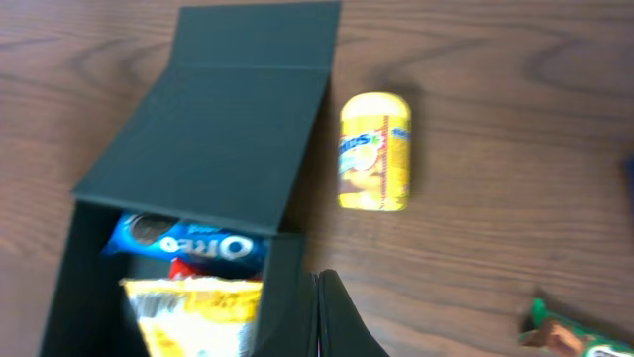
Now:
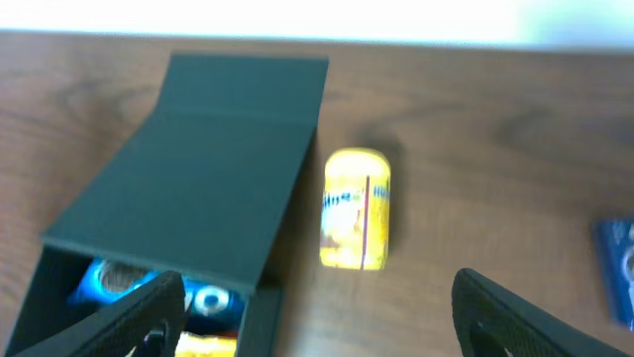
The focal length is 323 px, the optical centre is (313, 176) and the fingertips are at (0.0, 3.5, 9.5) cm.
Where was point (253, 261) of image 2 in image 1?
[272, 207]
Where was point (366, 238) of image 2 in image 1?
[385, 181]
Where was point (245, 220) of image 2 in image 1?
[263, 169]
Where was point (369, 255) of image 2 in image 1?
[389, 197]
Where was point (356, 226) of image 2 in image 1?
[374, 170]
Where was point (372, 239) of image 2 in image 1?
[392, 181]
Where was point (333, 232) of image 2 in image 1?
[351, 176]
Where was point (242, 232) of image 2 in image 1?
[260, 180]
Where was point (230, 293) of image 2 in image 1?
[253, 240]
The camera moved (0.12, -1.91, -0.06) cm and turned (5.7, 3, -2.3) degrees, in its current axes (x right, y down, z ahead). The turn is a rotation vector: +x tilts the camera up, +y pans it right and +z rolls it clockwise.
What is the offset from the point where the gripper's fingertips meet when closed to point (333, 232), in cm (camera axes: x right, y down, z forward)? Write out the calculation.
In image 1: (351, 176)
Lens distortion: small
With the camera's turn undone = (351, 176) rotated by (-5.7, -3, 2.3) degrees = (333, 209)
Shift in y = 209 − 232 = -23 px
Pixels from centre = 209 − 176 = 33 px
Depth = (focal length × move down − pixels from centre × move ahead) ÷ shift = (323 × (-1.91) − 33 × (-0.06)) ÷ (-23) = (-616.93 − (-1.98)) ÷ (-23) = -614.95 ÷ (-23) = 26.7 cm
Right of the camera = (x − centre x) × depth ÷ focal length = (333 − 313) × 26.7 ÷ 323 = 1.7 cm
Down from the camera = (y − centre y) × depth ÷ focal length = (232 − 176) × 26.7 ÷ 323 = 4.6 cm
From the fingertips = (right, down, depth) − fingertips = (1.7, 4.6, 26.7) − (0.0, 3.5, 9.5) = (1.7, 1.1, 17.2) cm
If I closed now, would that point be between the fingertips? no
